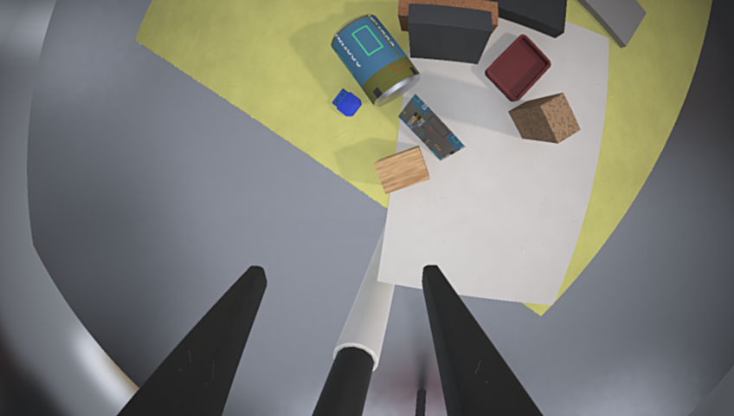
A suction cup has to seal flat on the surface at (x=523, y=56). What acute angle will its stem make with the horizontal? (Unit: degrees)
90
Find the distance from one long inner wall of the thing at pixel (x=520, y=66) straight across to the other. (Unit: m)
0.053
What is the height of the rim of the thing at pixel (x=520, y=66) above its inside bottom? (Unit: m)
0.012
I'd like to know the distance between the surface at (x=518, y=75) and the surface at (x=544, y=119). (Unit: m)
0.131
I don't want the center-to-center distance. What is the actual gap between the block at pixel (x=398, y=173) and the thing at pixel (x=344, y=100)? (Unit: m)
0.074
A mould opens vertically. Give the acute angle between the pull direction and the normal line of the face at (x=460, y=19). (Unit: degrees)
13
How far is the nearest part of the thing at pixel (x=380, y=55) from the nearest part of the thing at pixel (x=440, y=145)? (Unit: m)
0.015
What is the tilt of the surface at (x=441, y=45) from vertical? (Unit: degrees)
13
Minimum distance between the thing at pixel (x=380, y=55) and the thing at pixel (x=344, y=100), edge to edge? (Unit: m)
0.022
